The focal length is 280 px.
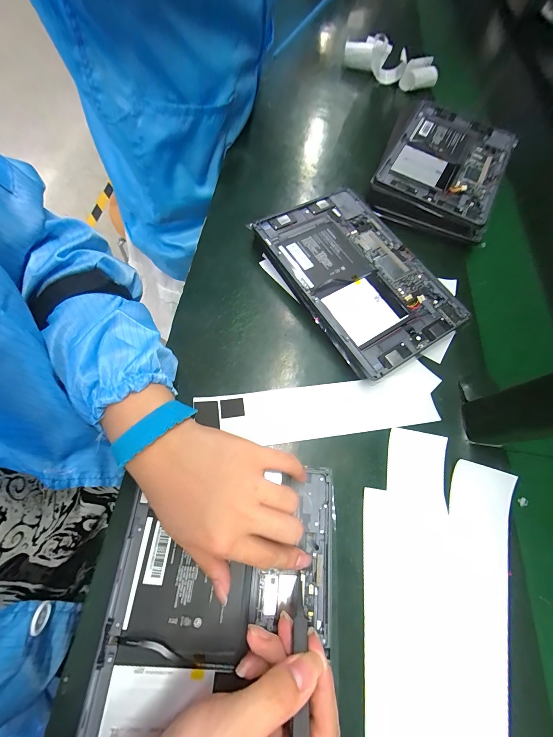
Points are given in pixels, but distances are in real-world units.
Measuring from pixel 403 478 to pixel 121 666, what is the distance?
0.272m

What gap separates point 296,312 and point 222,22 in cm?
34.3

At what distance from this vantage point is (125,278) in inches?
11.10

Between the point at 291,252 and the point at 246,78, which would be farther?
the point at 246,78

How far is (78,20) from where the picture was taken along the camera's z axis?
1.009ft

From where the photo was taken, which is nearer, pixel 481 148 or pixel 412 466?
pixel 412 466

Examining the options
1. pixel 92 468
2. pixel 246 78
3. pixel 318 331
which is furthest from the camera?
pixel 246 78

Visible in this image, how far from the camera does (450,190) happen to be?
0.420 meters

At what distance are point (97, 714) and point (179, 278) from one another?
62.0 cm

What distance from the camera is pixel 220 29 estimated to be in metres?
0.335

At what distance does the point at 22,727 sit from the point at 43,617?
0.666 ft

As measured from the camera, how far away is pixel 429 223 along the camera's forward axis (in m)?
0.416

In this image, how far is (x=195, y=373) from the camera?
1.016 ft

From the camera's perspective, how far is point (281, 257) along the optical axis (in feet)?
1.182

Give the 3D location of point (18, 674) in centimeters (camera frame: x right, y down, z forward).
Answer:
(-18.2, 21.6, 20.0)

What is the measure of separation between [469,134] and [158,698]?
0.796m

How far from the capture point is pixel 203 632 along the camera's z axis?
0.693 feet

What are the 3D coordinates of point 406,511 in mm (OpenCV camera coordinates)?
(127, 140, 278)

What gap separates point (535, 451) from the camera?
0.331 m

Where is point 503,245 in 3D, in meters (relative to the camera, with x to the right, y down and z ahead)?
(0.324, -0.176, 0.407)

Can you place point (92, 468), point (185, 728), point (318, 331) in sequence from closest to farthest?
1. point (185, 728)
2. point (92, 468)
3. point (318, 331)

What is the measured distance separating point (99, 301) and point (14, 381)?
0.281 ft

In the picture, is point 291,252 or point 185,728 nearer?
point 185,728
